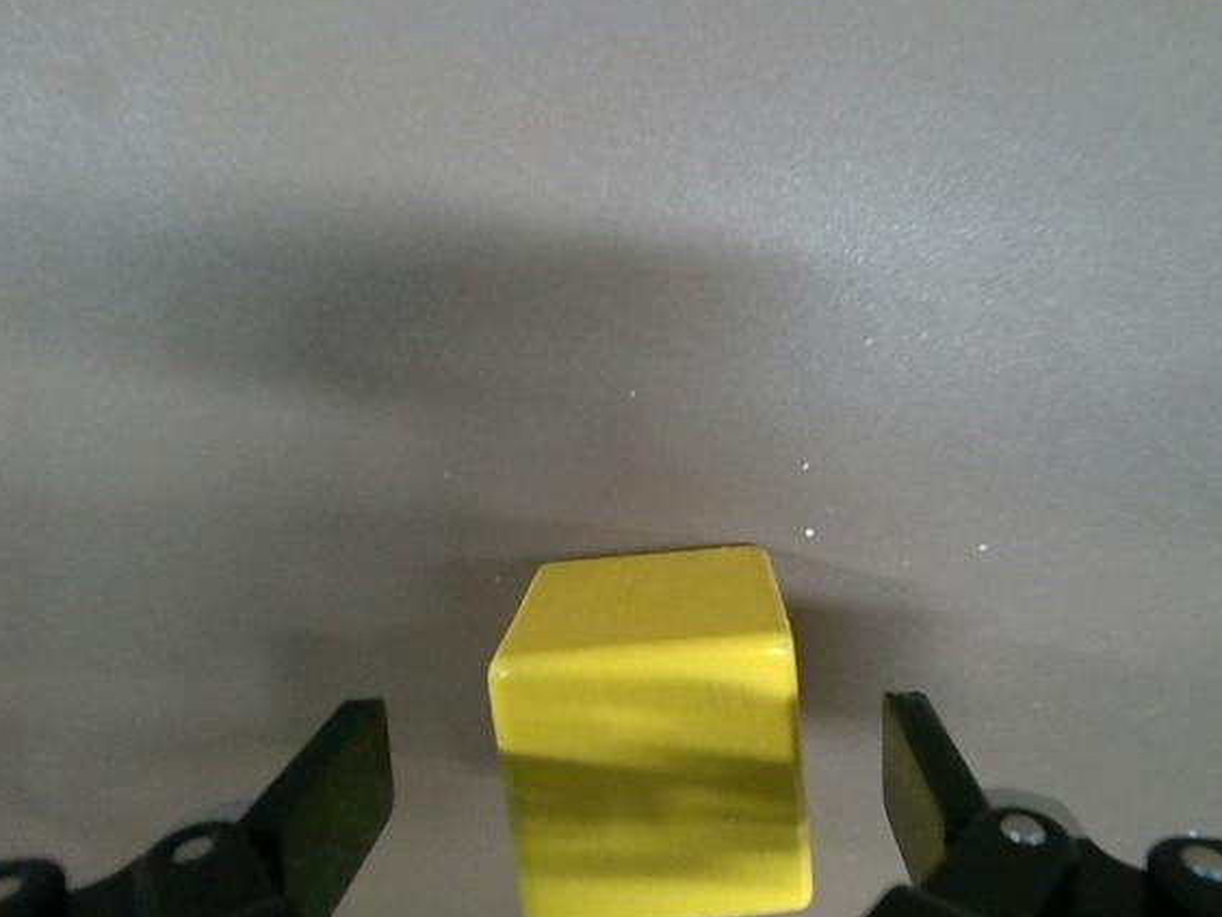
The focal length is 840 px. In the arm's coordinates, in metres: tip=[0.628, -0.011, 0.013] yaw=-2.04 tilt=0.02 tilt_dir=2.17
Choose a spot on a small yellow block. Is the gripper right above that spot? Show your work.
Small yellow block: at (640, 670)
Going straight down, the gripper lands at: (637, 714)
Offset right in the image ≈ 0.003 m
Offset up in the image ≈ 0.023 m
Image right, in the arm's axes = (cos(yaw), sin(yaw)) = (cos(-2.04), sin(-2.04)) = (-0.452, -0.892)
Image up, in the arm's axes = (-sin(yaw), cos(yaw)) = (0.892, -0.452)
Move = offset right × image right + offset up × image up = 0.003 × (-0.452, -0.892) + 0.023 × (0.892, -0.452) = (0.019, -0.013) m
New position = tip + move = (0.628, -0.011) + (0.019, -0.013) = (0.647, -0.024) m
Distance to move = √(0.019² + (-0.013)²) = 0.023 m
Lined up (within 0.02 m)? 0.023 ≥ 0.02, so no
